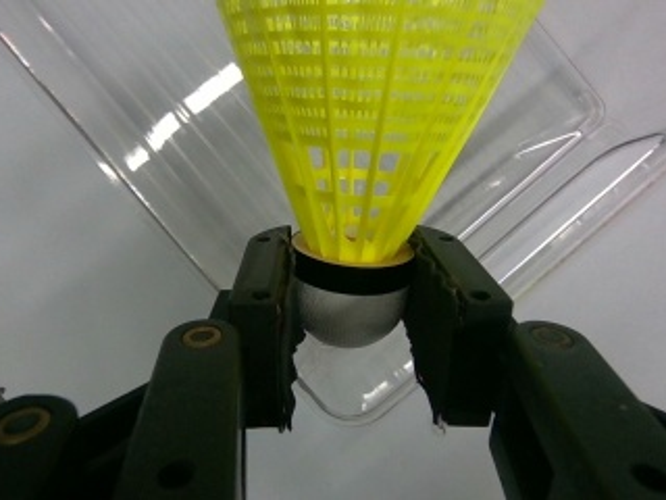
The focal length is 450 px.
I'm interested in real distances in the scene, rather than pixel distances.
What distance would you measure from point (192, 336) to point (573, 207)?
174 mm

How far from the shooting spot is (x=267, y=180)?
7.05 inches

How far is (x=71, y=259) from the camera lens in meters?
0.173

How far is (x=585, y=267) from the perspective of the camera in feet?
0.632

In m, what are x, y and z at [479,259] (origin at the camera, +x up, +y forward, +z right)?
(-0.004, 0.188, 0.060)

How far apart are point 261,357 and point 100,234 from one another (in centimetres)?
13.0

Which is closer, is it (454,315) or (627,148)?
(454,315)

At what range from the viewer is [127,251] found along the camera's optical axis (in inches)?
6.90

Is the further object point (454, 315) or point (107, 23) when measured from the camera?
point (107, 23)

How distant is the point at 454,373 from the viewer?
0.248 feet

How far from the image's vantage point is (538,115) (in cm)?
18.8

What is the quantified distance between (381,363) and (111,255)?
0.385ft

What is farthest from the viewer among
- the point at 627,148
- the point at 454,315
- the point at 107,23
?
the point at 627,148

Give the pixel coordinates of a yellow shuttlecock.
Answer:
(377,134)

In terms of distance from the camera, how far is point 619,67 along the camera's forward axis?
19.1 cm

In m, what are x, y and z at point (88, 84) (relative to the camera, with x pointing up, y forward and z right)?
(0.065, 0.171, -0.096)

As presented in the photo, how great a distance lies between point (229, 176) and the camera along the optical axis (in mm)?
178

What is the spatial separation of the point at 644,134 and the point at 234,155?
0.169 m
